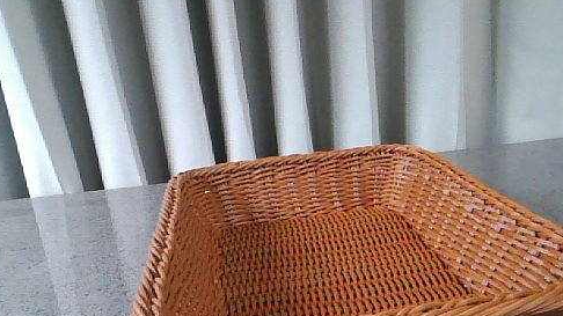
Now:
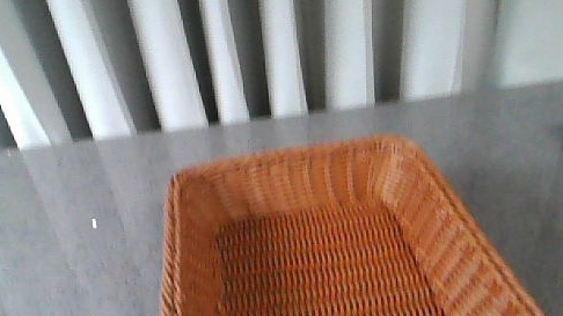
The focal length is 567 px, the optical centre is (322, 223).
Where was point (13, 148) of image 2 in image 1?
[25, 198]
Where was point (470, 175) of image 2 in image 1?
hidden
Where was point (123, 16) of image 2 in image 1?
[143, 75]
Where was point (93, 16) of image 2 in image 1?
[115, 69]
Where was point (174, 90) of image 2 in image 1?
[186, 142]
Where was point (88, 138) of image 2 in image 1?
[100, 188]
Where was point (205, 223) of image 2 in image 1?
[206, 222]
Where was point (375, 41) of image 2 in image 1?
[380, 98]
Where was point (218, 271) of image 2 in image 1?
[216, 257]
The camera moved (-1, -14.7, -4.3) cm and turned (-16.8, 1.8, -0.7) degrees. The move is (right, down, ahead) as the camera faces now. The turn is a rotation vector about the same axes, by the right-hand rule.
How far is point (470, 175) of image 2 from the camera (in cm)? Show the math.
Same point in image 1: hidden, so can't triangulate
Depth ~ 61.5 cm
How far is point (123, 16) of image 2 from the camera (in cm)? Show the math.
Same point in image 1: (143, 75)
Lens distortion: small
Without the rotation = (143, 75) rotated by (16.8, -1.8, 0.7) degrees = (100, -129)
Parallax in y = -129 - 16 = -145 px
Pixels from centre = -129 - 223 = -352 px
Depth = (focal length * move down - pixels from centre * move ahead) / parallax = (567 * (-14.7) - (-352) * (-4.3)) / (-145) = (-8334.9 - 1513.6) / (-145) = -9848.5 / (-145) = 67.9 cm
